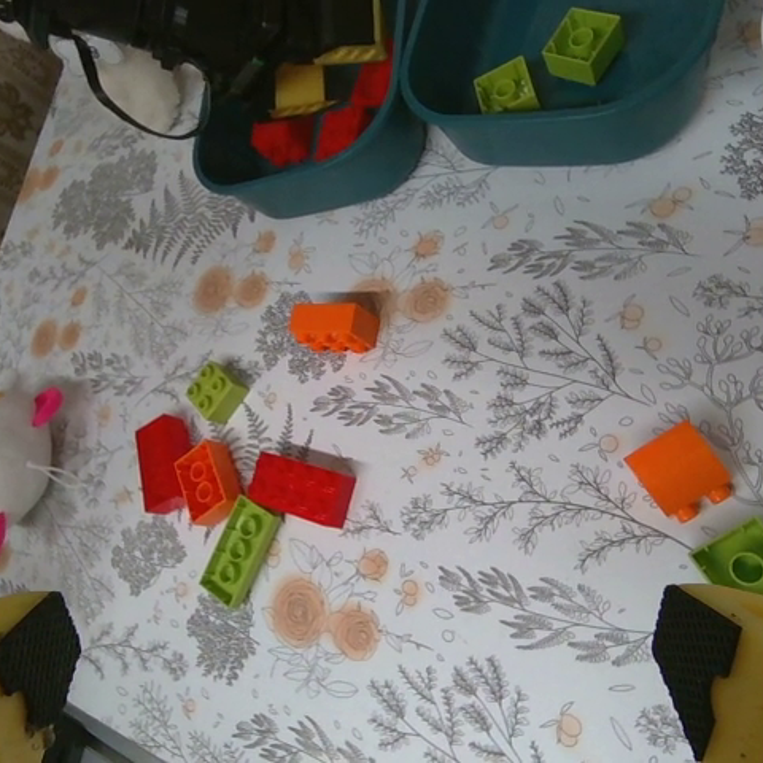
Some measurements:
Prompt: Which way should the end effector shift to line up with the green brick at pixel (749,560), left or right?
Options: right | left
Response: right

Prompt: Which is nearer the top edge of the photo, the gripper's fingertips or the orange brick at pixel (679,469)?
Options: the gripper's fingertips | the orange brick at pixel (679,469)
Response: the orange brick at pixel (679,469)

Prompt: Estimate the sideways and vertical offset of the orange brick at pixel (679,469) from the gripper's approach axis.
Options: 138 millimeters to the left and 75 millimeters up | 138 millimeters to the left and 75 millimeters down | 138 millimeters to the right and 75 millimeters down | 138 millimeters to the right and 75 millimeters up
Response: 138 millimeters to the right and 75 millimeters down

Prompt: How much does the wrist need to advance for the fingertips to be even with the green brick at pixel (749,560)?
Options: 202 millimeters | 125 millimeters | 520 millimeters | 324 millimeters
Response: 125 millimeters

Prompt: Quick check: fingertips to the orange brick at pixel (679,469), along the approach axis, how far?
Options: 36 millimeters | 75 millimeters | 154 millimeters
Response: 154 millimeters

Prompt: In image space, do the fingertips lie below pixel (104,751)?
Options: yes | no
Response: no

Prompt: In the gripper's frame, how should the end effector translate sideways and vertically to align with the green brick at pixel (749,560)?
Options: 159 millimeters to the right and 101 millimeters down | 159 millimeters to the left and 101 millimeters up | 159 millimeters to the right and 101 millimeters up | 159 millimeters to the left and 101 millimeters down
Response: 159 millimeters to the right and 101 millimeters down

